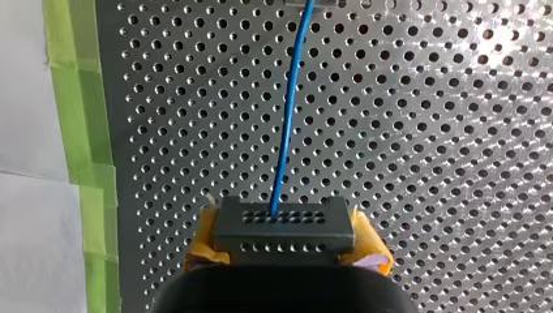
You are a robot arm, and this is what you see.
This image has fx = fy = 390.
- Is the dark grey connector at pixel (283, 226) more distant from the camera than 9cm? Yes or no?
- yes
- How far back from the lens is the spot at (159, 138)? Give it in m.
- 0.382m.
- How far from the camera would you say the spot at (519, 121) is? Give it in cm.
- Close to 34.1cm.
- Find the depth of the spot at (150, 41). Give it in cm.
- Depth: 35.1cm.
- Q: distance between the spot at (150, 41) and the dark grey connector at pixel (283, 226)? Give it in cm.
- Estimated: 29.2cm.
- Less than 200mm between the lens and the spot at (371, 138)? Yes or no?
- no
